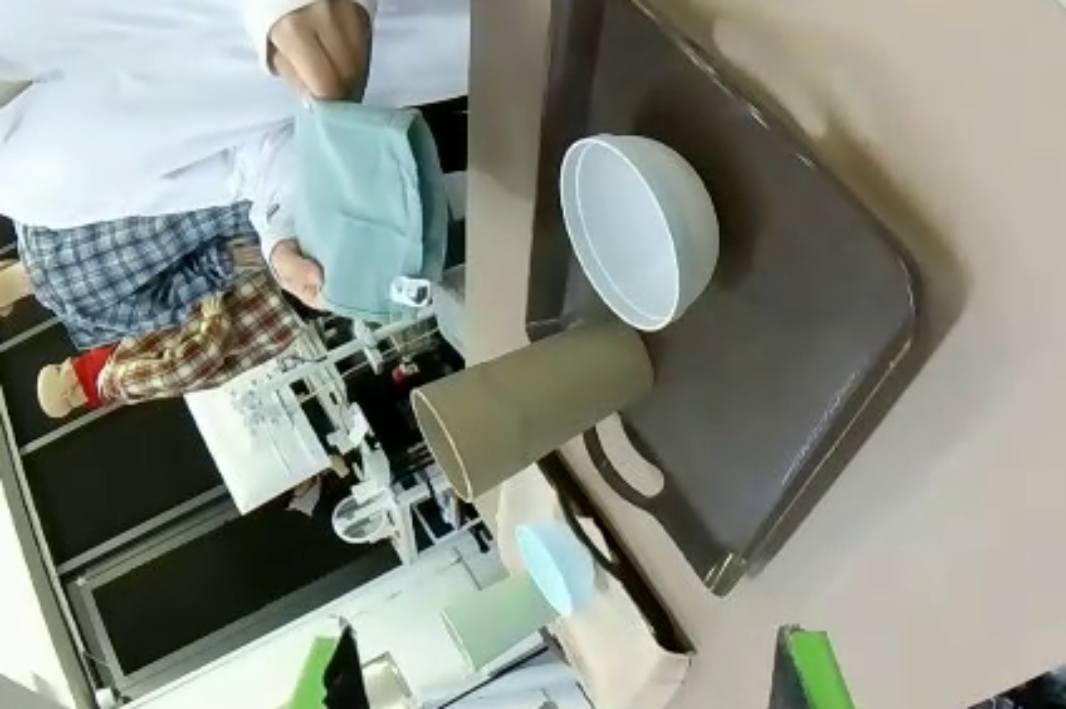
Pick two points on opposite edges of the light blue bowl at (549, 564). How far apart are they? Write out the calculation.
True span ≈ 10.1 cm
Edges: (531, 524), (584, 604)
Span in the image = √((584 − 531)² + (604 − 524)²) = 96 px
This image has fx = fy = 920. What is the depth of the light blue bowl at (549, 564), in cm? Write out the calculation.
Depth = focal length × true span ÷ span in the image = 920 × 10.1 ÷ 96 = 96.8 cm
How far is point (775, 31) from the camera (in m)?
0.394
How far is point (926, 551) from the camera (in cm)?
47.3
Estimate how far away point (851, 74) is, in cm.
36.7
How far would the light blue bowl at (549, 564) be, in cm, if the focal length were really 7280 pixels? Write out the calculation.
Depth = focal length × true span ÷ span in the image = 7280 × 10.1 ÷ 96 = 765.9 cm
